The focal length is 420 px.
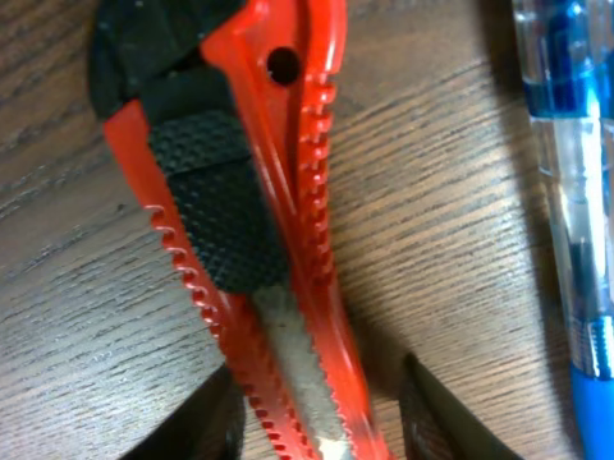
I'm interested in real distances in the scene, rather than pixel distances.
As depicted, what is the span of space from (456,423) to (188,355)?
2.32 inches

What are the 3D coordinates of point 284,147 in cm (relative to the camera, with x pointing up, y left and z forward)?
(1.3, 0.3, 6.5)

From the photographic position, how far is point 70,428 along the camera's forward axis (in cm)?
10.9

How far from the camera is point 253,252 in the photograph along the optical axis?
0.225ft

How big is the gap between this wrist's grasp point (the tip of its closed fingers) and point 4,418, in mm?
83

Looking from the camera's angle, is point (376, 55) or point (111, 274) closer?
point (376, 55)

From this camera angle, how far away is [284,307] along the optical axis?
78 millimetres

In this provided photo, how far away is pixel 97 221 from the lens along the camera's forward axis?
80mm

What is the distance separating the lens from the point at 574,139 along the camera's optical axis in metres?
0.061

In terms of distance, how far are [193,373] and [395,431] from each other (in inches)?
2.06

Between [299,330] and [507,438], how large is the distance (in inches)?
2.63

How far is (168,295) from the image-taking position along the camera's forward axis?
0.286 ft

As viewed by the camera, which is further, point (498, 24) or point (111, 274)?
point (111, 274)

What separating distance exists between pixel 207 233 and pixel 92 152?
2.6cm

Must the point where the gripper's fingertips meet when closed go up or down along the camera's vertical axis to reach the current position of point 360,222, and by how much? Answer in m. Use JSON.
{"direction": "up", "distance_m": 0.036}

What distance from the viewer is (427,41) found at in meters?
0.062

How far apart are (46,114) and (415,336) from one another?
0.082 m

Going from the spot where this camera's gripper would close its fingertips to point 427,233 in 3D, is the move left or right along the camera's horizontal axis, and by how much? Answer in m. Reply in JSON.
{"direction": "right", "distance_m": 0.019}

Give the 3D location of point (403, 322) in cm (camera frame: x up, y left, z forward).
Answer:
(-2.0, -2.1, 8.8)

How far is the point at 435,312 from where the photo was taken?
0.282ft

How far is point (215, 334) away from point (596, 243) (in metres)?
0.069

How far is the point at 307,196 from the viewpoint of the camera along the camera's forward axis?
0.225 feet

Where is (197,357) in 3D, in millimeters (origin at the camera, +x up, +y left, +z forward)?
(-29, 25, 95)

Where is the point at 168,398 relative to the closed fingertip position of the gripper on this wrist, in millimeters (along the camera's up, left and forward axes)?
(-6, 37, 7)
